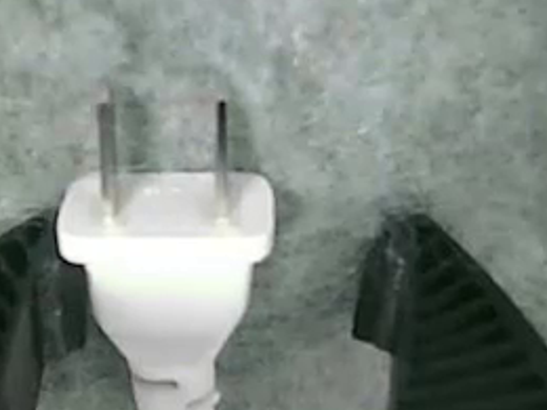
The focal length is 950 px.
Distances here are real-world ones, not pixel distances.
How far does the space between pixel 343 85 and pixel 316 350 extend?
0.038 m

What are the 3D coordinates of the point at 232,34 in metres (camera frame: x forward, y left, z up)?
(0.102, 0.004, 0.019)

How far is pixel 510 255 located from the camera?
4.82 inches

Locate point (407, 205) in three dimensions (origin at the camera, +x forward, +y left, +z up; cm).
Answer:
(11.7, -1.6, 0.0)

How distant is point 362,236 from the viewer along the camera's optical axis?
0.391 feet

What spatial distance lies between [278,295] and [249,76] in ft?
0.101

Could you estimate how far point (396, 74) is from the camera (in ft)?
0.352

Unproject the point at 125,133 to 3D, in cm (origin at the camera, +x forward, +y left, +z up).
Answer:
(10.8, 1.7, 0.8)

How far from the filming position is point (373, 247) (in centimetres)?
11.9

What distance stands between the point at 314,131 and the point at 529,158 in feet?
0.084

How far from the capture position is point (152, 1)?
9.9cm

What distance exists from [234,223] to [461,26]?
34 mm

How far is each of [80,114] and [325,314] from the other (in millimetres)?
42

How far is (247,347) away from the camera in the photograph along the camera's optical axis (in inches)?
4.98

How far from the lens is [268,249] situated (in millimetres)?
111

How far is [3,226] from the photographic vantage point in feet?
0.369

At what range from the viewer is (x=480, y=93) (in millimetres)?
110
